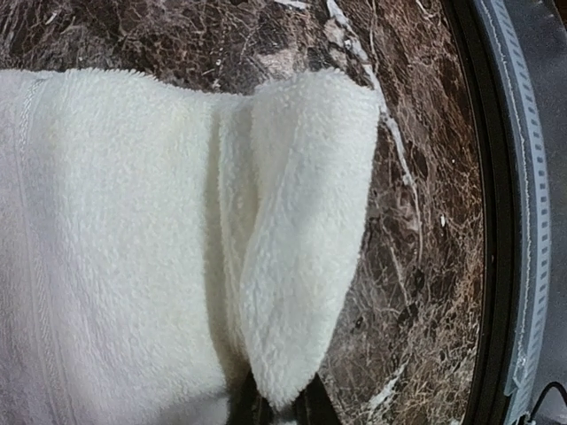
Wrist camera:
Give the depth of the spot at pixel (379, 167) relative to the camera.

About 123 mm

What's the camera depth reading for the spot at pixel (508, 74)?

About 174 mm

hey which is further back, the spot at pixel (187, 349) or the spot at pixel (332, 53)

The spot at pixel (332, 53)

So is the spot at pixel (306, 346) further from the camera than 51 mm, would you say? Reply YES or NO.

YES

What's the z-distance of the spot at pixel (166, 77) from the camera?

About 93 mm

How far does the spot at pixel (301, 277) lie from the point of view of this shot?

About 75 mm

